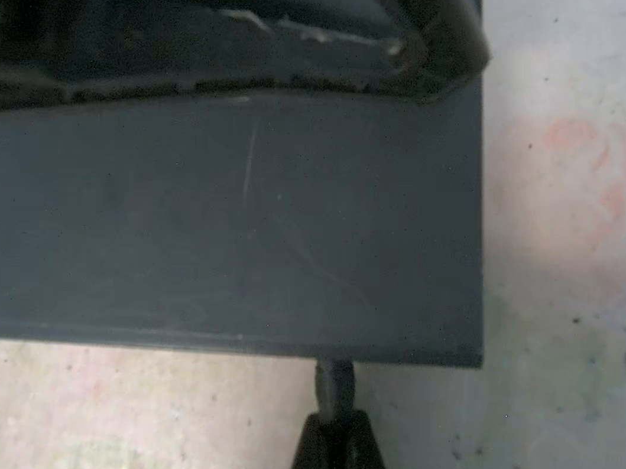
So how far away from us is the spot at x=489, y=458 in this picture? I need it in metres. Just the number. 0.096
How far is the spot at x=91, y=360 from where the picture was taken? I need it in metres. Just the number. 0.109
What's the camera's distance to the spot at x=509, y=334? I need it in metres. Just the number. 0.096
what's the real distance the spot at x=520, y=39 to the spot at x=509, y=334
I need it in metres. Just the number. 0.070
Could you tell me how far apart the spot at x=489, y=458 and the spot at x=29, y=371 really are? I need it in metres. Just the number. 0.118
